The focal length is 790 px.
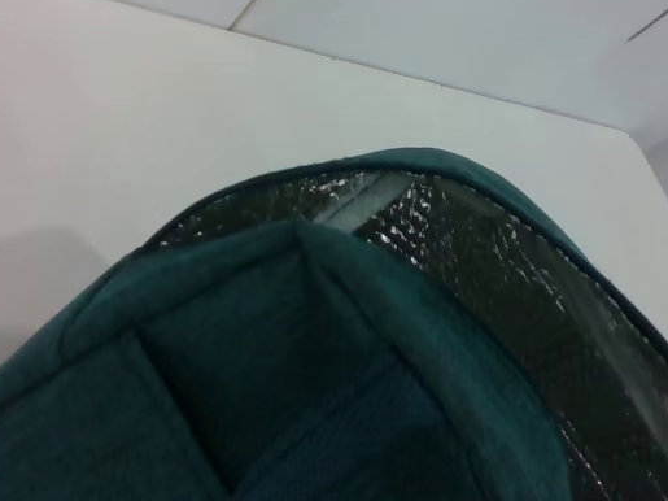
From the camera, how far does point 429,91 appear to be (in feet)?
2.136

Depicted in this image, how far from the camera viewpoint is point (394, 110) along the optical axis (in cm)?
60.1

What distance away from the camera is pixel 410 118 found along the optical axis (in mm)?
611

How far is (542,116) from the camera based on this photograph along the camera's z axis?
78.2 centimetres

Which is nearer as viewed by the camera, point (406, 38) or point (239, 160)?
point (239, 160)

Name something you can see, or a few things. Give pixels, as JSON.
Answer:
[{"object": "bag", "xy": [313, 422]}]

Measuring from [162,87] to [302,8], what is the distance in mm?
119

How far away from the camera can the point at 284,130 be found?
1.632ft

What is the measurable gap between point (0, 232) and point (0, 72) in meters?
0.087

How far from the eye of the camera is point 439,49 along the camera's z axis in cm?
61.1

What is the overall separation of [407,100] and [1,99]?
336 mm

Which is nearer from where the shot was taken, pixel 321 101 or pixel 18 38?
pixel 18 38

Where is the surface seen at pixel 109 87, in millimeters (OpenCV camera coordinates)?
(-117, -85, 413)

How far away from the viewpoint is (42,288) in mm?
332

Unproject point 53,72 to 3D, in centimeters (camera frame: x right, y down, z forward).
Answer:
(-13.8, -8.8, 39.2)

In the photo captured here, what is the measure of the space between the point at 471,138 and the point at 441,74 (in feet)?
0.193

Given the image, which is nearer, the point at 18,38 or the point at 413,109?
the point at 18,38

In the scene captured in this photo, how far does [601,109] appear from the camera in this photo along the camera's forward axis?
2.732 ft
